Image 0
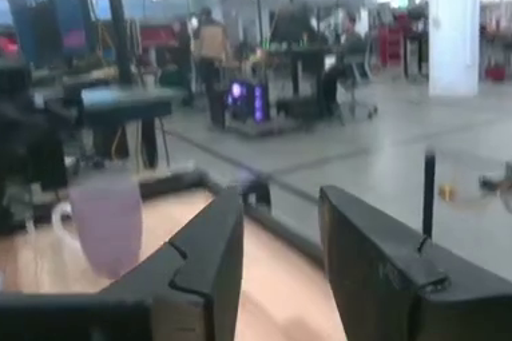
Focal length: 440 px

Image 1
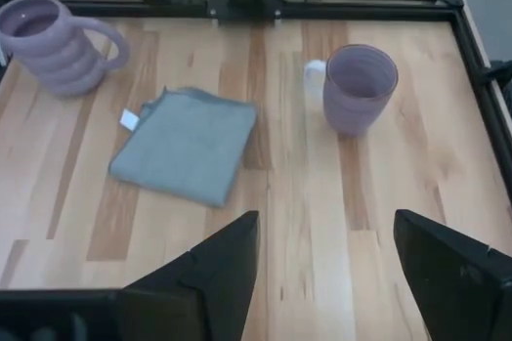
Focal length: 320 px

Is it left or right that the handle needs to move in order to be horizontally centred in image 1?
right
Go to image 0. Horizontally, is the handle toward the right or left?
left
